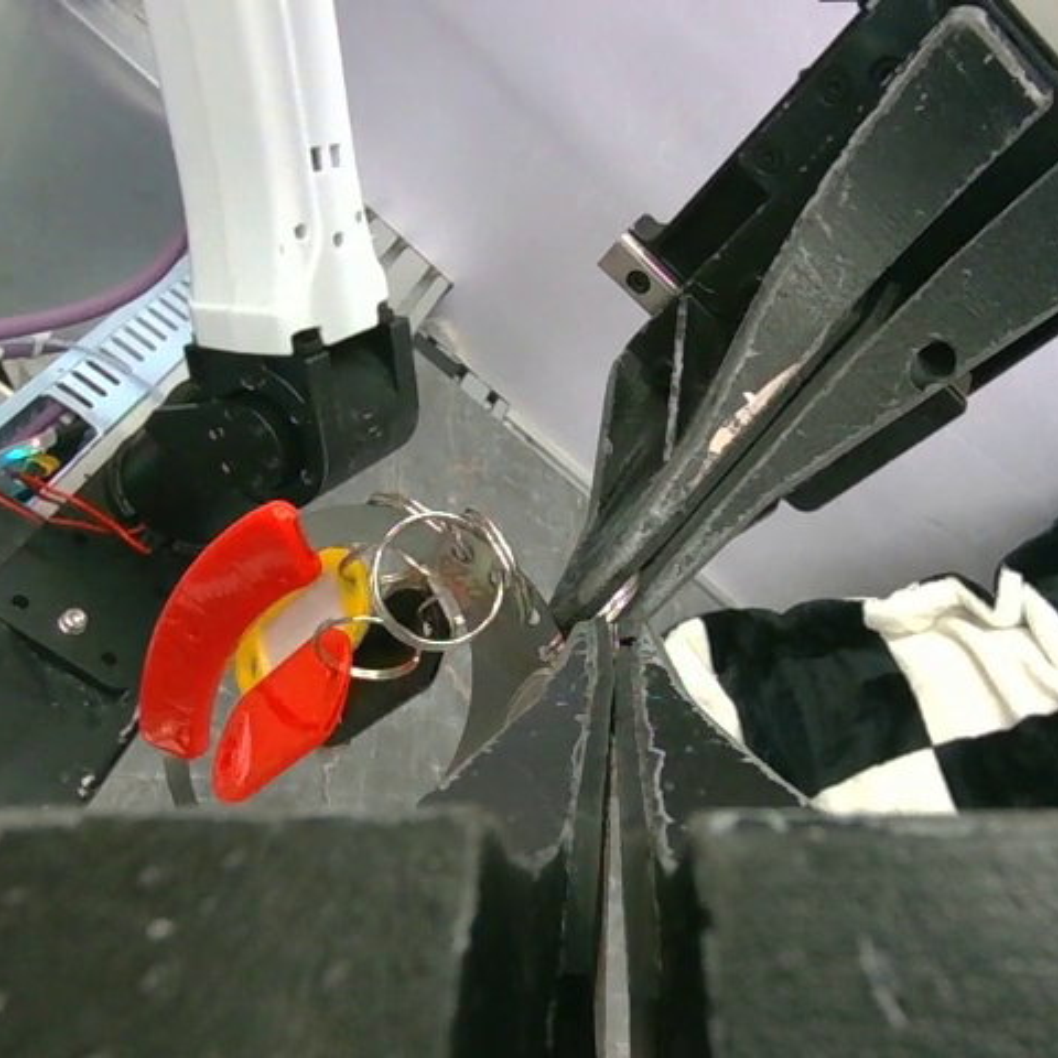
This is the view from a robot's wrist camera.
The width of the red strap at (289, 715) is 0.016 metres.
